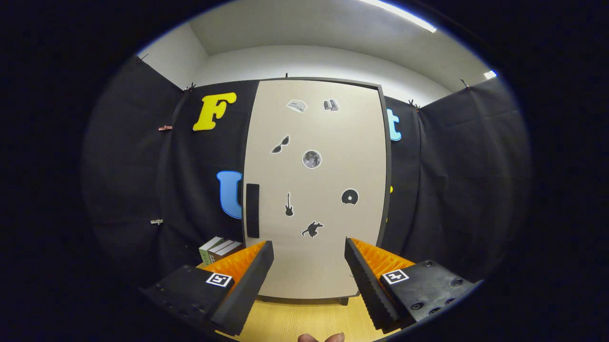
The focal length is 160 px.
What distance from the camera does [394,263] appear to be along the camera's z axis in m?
0.083

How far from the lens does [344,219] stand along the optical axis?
29.2 cm

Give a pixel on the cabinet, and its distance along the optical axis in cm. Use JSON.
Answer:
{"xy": [316, 190], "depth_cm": 29.2}

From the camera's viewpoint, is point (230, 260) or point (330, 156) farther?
point (330, 156)

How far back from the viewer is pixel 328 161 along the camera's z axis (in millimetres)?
295

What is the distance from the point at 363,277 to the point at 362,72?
1.769 meters

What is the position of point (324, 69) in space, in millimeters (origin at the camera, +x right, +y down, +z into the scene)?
(155, -1191, 1145)

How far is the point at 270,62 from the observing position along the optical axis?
3.728 ft

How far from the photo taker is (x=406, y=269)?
0.214 feet

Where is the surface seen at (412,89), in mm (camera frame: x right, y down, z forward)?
(1171, -1140, 1177)

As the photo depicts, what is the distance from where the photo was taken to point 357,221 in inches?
11.50

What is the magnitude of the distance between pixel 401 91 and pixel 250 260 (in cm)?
182.4

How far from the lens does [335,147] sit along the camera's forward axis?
0.974 feet

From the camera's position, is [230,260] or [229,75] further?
[229,75]

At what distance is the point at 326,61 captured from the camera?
1161mm

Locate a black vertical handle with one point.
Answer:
(252, 210)

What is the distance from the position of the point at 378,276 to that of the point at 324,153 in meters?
0.256

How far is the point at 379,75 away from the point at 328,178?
66.21 inches
